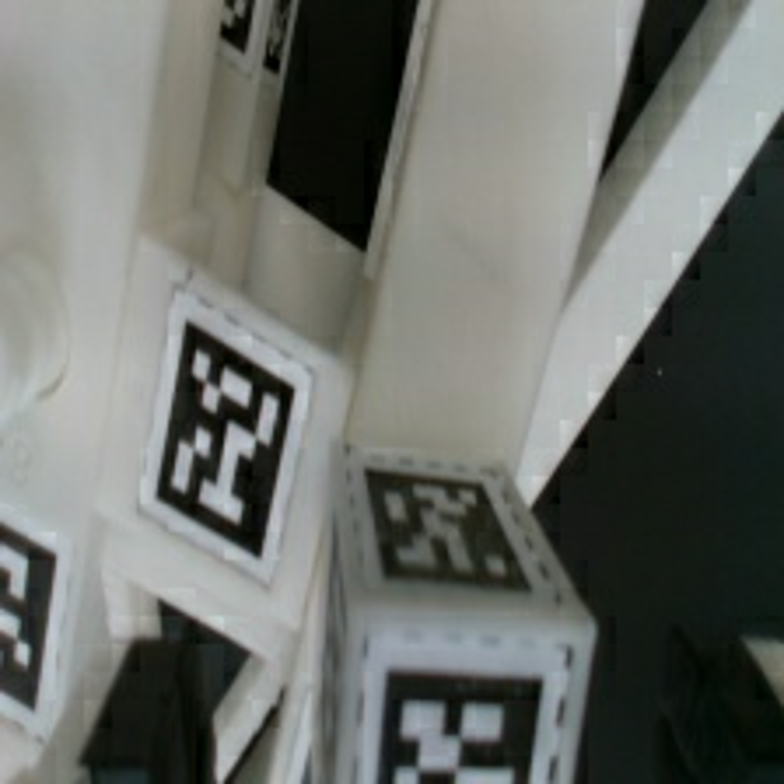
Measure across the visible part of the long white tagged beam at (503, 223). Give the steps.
True span ≈ 2.9 cm
Opposite edges: (398, 199), (578, 240)
Apparent span = √((578 - 398)² + (240 - 199)²) = 185 px
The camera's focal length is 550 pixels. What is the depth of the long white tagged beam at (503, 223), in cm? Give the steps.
Distance from the camera = focal length · true span / apparent span = 550 · 2.9 / 185 = 8.6 cm
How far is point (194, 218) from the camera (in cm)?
11.6
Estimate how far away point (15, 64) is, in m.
0.085
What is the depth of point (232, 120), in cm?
15.1
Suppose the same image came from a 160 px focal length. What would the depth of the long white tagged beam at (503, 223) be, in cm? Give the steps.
Distance from the camera = focal length · true span / apparent span = 160 · 2.9 / 185 = 2.5 cm
